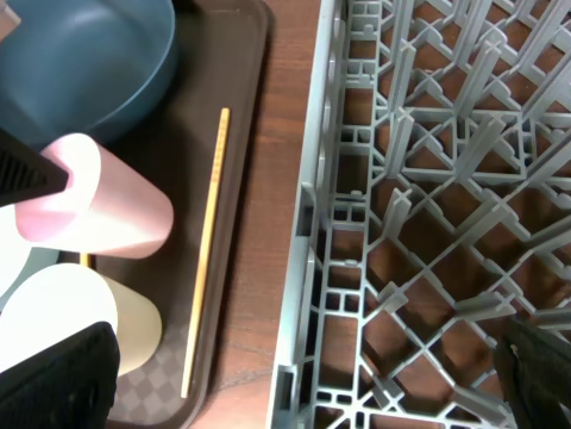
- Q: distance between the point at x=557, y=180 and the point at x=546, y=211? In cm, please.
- 2.4 cm.
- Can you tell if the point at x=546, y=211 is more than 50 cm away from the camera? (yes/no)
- No.
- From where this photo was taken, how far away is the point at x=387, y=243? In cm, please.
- 29.3 cm.
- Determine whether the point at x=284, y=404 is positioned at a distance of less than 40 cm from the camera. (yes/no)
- Yes.
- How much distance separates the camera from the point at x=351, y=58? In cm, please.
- 34.6 cm.
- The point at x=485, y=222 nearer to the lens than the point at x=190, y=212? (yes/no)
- Yes.
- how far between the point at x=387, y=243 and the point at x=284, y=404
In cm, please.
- 14.4 cm.
